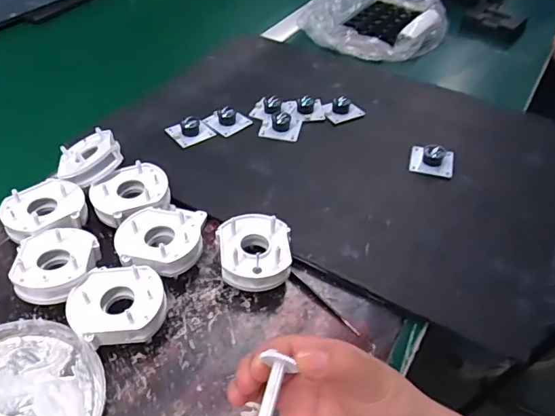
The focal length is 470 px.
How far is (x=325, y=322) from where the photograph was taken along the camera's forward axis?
0.373 metres

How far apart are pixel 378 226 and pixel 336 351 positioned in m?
0.232

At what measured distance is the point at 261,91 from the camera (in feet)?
2.011

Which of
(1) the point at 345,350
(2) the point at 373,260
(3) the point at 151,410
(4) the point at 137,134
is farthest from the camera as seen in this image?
(4) the point at 137,134

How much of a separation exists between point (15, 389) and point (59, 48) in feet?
2.040

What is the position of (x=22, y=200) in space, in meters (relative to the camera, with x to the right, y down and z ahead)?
(-0.230, -0.007, 0.404)

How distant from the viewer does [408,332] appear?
1.225 ft

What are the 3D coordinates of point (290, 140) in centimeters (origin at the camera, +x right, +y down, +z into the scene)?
(1.3, -7.6, 53.8)

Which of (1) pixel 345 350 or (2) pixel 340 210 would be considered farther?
(2) pixel 340 210

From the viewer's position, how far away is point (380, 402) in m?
0.240

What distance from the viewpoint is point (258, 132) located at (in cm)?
54.6

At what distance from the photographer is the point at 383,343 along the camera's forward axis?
1.194 feet

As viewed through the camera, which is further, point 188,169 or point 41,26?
point 41,26

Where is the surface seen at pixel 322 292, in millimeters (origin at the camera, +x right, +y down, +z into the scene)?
(37, 71, 393)

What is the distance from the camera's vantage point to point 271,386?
0.222m

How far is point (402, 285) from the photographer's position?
40.5 cm

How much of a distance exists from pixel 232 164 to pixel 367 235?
0.161 m

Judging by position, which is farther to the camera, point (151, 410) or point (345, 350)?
point (151, 410)

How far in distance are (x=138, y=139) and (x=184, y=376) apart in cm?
28.9

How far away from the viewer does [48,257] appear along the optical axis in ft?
1.191

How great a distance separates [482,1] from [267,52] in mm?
424

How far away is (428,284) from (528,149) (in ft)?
0.780

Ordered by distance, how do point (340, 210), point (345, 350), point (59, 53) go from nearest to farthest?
point (345, 350)
point (340, 210)
point (59, 53)
